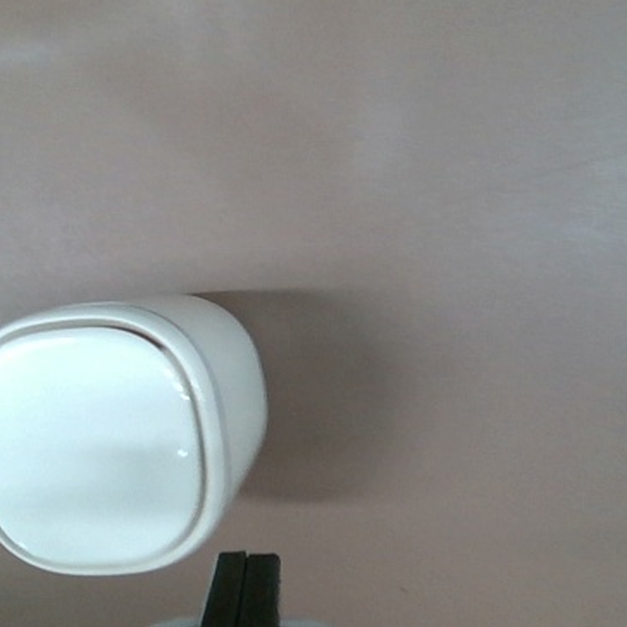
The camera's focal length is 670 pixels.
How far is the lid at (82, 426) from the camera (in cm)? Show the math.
Physical size ≈ 12.5 cm
Opposite edges: (65, 323), (108, 572)
Apparent size = sqrt((108 - 65)^2 + (572 - 323)^2) = 253 px
Depth = focal length * physical size / apparent size = 670 * 12.5 / 253 = 33.1 cm
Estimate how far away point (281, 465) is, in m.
0.446
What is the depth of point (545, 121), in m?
0.386
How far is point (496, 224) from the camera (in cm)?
39.9
